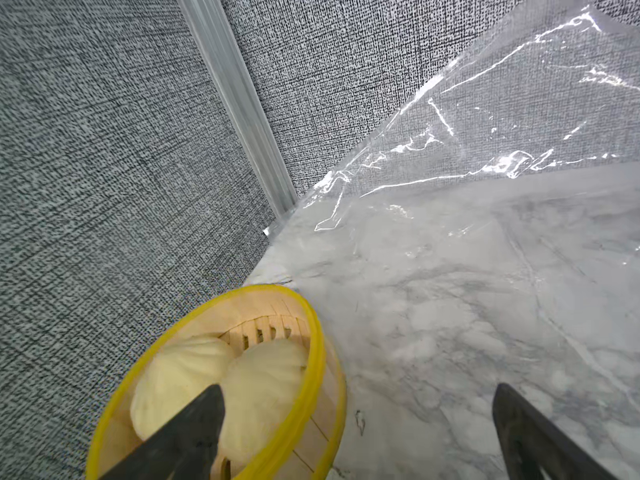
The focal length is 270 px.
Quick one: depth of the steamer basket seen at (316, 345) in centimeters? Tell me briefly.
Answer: Approximately 17.9 cm.
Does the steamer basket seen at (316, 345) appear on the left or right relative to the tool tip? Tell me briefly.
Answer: Should be left.
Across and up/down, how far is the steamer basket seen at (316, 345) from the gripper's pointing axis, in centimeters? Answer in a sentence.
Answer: Move 2.3 cm left and 5.0 cm down.
